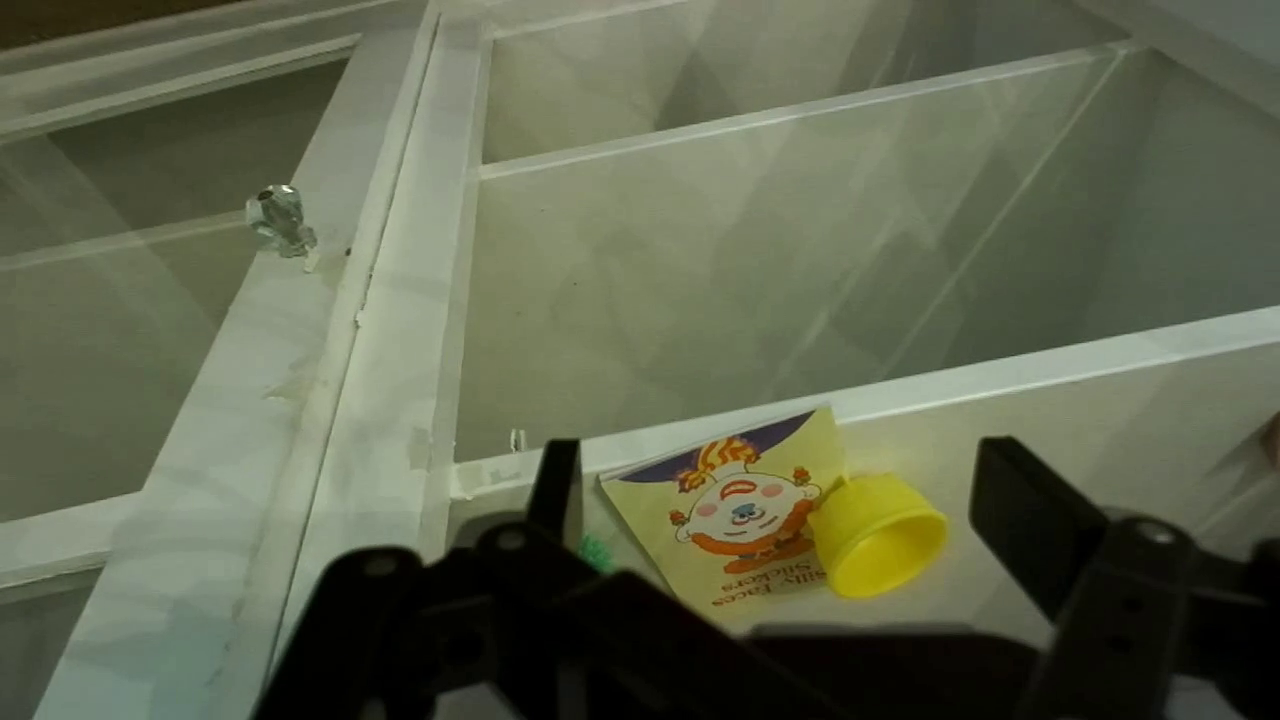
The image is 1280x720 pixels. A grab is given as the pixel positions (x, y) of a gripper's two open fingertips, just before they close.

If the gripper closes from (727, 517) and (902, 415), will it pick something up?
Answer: No

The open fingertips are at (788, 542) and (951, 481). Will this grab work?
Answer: Yes

